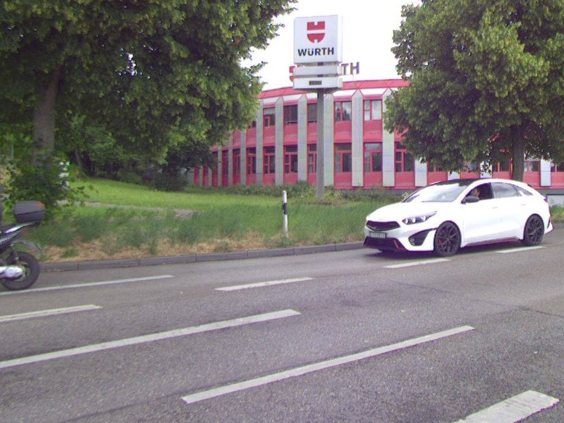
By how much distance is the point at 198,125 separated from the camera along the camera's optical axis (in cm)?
1207

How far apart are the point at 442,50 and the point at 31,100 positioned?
12264mm

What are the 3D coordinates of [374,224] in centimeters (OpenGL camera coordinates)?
(177, -24, -1123)

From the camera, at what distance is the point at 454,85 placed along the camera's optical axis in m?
17.4

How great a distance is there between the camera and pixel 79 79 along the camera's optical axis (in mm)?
11567

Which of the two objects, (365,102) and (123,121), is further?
(365,102)

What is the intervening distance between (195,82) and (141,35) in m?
1.27

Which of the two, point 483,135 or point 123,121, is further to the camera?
point 483,135

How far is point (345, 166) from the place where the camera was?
42141 mm

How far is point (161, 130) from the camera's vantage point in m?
14.8

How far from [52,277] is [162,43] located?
439 cm

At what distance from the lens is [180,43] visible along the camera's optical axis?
1142 centimetres

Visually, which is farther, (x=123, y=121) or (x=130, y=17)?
(x=123, y=121)

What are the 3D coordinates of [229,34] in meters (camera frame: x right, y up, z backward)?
(-0.97, 3.17, -11.07)

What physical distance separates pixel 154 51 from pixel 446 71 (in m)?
10.3

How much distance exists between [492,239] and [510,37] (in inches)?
266

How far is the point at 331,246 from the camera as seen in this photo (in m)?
12.7

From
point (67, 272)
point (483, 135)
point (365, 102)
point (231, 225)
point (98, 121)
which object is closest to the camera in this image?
point (67, 272)

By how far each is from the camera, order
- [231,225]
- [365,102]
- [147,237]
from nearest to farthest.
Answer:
1. [147,237]
2. [231,225]
3. [365,102]

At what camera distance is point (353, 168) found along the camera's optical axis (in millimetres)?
39917

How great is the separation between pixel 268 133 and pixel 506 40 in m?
30.0

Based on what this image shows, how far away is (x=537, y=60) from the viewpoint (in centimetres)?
1460

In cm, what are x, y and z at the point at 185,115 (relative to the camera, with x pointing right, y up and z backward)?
(-195, 190, -1237)
